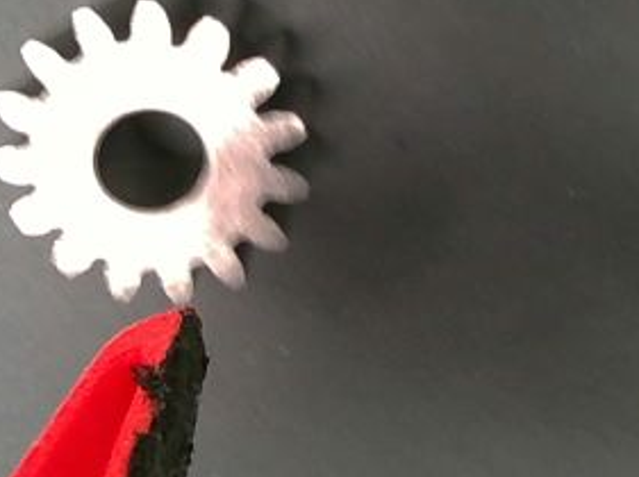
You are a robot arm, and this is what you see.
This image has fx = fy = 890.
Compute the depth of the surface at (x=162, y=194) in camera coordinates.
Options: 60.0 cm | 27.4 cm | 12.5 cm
12.5 cm
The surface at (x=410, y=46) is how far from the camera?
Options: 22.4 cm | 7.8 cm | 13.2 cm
13.2 cm
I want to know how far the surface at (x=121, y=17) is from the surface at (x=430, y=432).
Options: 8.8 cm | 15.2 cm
8.8 cm
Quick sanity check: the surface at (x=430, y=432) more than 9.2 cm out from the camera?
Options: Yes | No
Yes
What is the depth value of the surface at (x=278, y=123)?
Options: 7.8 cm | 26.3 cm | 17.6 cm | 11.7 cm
11.7 cm
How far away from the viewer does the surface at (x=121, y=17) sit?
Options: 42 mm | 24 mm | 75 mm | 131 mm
131 mm
